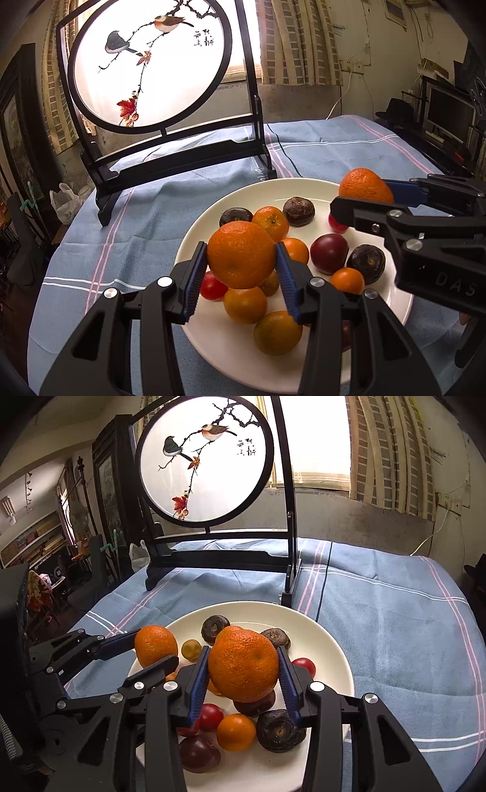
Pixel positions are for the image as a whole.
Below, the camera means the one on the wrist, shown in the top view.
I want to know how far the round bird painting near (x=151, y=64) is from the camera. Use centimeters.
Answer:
The camera is 22.0 centimeters from the round bird painting near (x=151, y=64).
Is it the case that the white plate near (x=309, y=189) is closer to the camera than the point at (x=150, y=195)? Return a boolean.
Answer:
True
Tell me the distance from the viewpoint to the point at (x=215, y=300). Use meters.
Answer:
I'd estimate 0.165 meters.
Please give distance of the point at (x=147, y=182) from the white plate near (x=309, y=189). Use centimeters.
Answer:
The distance is about 29.9 centimeters.
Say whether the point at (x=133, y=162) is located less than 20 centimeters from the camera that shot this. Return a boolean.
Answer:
False
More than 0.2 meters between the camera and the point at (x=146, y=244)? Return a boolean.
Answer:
True
